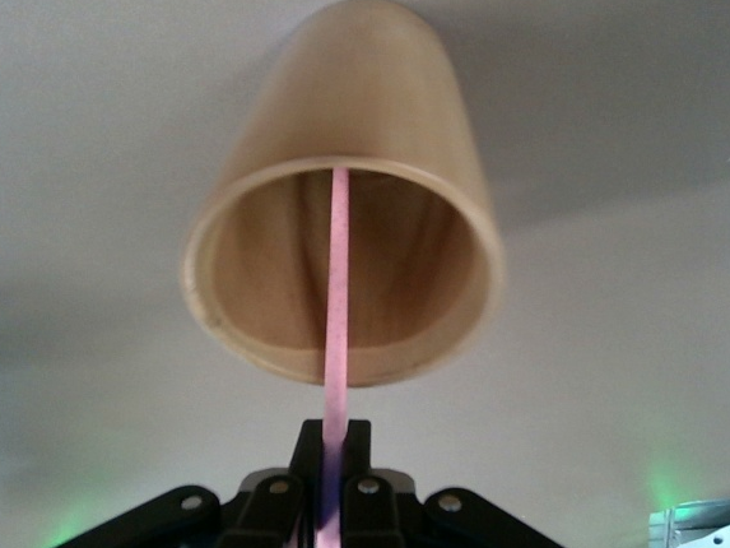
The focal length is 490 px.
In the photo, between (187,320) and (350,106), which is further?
(187,320)

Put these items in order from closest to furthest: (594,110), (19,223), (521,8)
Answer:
(521,8)
(594,110)
(19,223)

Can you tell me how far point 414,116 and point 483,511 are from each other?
10.7cm

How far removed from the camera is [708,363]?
34.3 centimetres

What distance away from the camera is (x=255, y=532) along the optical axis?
97mm

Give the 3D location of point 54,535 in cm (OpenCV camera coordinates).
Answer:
(-38.0, 32.0, 60.5)

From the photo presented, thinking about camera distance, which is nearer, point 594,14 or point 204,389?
point 594,14

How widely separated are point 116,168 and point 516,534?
0.253 meters

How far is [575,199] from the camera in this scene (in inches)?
10.20

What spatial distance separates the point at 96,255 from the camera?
30.1 centimetres

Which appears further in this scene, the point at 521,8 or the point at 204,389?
the point at 204,389

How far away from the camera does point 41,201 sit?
27.7 centimetres

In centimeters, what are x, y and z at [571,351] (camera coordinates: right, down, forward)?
(14.4, 5.4, 34.1)

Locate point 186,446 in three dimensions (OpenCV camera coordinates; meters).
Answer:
(-0.162, 0.157, 0.449)

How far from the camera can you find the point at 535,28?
20.4cm

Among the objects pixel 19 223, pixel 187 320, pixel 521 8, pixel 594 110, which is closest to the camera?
pixel 521 8

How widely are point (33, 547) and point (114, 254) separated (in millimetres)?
562

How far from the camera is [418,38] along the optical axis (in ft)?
0.629

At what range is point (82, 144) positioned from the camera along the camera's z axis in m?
0.251

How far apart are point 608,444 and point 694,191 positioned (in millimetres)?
256

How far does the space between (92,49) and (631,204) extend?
0.274 meters

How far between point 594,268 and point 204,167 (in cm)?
22.8

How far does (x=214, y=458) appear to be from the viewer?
1.516 ft
